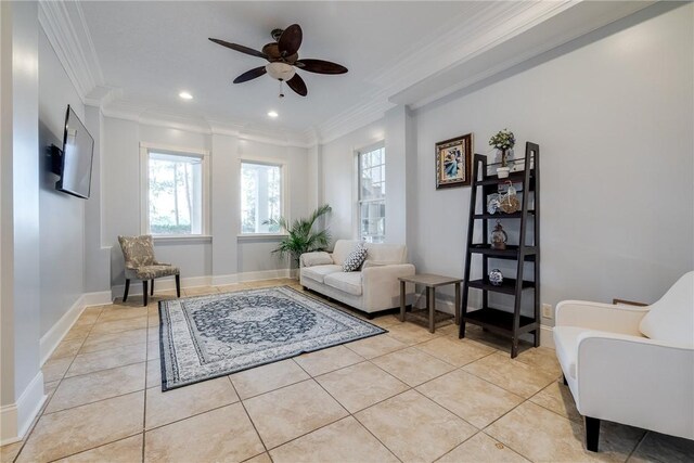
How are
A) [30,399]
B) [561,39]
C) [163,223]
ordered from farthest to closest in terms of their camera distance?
[163,223] → [561,39] → [30,399]

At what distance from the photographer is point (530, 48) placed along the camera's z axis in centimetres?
257

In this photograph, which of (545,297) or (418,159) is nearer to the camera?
(545,297)

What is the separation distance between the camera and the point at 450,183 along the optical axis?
3.37 m

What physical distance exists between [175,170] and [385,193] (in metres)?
3.47

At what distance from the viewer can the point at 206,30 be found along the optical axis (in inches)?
106

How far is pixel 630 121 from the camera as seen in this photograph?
7.00 feet

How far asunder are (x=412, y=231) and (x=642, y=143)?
86.2 inches

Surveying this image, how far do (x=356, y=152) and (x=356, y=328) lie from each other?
118 inches

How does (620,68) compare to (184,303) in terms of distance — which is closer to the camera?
(620,68)

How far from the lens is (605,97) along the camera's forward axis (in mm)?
2244

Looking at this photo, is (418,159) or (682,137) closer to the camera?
(682,137)

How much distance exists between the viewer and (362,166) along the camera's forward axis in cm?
494

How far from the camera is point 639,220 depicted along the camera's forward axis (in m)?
2.10

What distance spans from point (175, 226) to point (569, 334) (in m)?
5.21

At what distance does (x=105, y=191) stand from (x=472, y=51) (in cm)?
486

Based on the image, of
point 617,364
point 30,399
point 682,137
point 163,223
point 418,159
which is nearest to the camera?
point 617,364

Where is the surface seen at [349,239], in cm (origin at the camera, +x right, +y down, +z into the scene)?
(5, 13, 507)

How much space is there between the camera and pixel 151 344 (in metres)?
2.61

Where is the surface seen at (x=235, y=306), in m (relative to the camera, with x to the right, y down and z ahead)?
(-1.39, 0.93, 3.73)

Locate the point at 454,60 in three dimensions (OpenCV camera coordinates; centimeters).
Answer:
(101, -161, 281)

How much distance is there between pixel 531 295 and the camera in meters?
2.65

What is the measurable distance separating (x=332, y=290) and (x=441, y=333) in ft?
4.87
